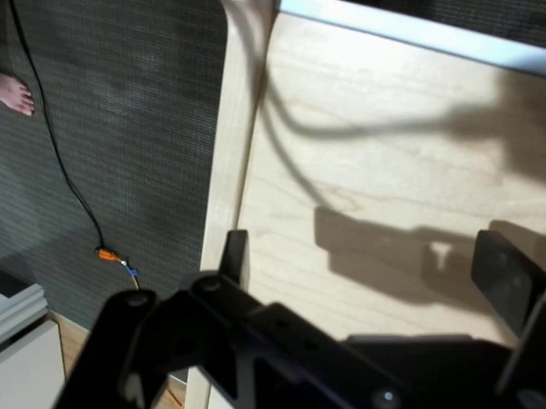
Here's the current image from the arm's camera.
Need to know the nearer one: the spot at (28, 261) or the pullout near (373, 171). The pullout near (373, 171)
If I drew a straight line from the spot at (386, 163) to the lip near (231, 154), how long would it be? Roughly 7.8 cm
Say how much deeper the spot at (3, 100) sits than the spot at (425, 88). Roughly 119.8 cm
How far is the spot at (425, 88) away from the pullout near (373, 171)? Roughly 4.1 cm
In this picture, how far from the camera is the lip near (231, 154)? Roughly 21.4 cm
